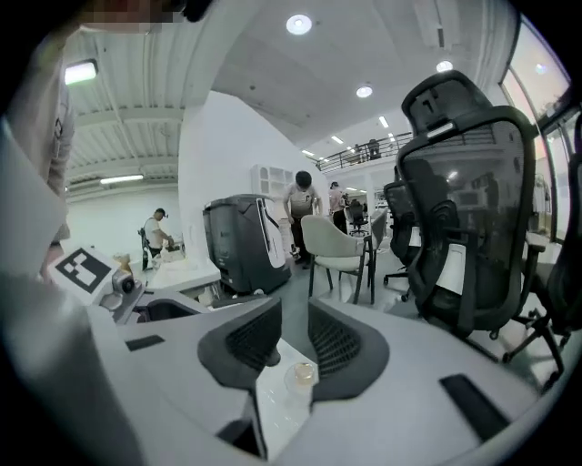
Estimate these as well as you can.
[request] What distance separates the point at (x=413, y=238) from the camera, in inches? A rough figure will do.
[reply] roughly 35 in
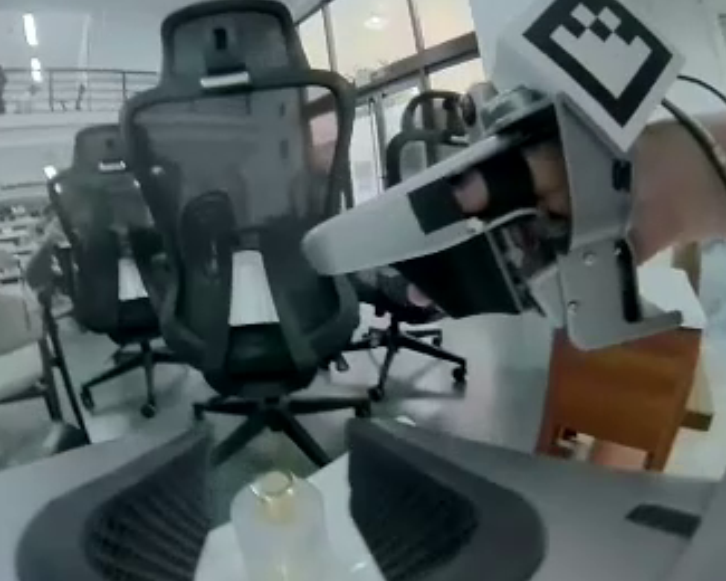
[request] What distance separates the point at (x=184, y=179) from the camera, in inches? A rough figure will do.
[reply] roughly 25 in
